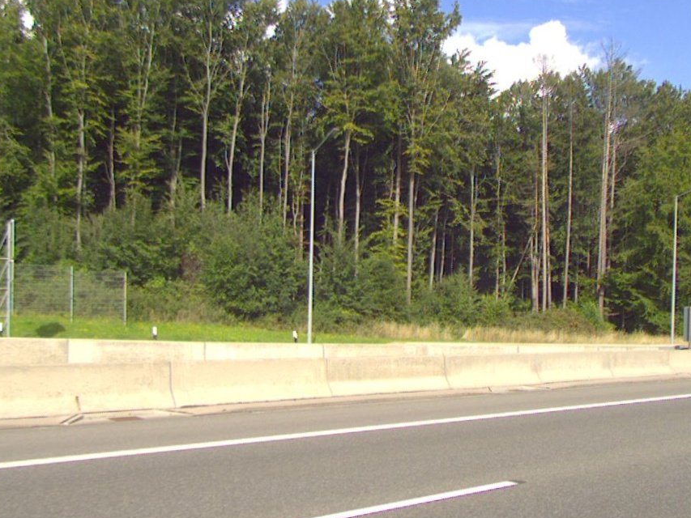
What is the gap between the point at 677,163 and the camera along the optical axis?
7371 centimetres

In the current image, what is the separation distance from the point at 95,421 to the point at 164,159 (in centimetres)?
6418

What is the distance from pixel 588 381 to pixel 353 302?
2661 cm

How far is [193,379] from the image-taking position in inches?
547

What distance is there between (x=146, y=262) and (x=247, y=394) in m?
33.3

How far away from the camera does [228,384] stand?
14357mm

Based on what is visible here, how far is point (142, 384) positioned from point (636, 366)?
51.8ft

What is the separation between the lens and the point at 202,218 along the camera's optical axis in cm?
4625

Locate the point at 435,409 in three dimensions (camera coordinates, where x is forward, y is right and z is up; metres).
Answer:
(13.92, 1.56, -2.54)

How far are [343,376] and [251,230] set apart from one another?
32.2 m

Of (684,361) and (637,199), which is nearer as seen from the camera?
(684,361)

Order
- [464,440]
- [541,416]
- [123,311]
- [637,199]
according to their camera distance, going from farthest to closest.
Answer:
[637,199] → [123,311] → [541,416] → [464,440]

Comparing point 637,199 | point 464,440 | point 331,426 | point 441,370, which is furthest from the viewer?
point 637,199

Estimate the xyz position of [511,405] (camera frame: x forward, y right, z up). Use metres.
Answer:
(14.82, 3.08, -2.63)

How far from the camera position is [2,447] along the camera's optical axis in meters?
9.23

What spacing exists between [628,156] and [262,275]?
50.5m

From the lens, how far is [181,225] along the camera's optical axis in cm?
4795

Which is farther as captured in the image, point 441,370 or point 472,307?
point 472,307

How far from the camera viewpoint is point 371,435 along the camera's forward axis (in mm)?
10590

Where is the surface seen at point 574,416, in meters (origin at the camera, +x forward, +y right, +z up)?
(13.25, 3.80, -2.52)

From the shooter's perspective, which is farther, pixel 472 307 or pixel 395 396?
pixel 472 307

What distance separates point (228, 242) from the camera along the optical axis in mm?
42836

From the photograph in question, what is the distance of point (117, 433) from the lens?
10.6 meters
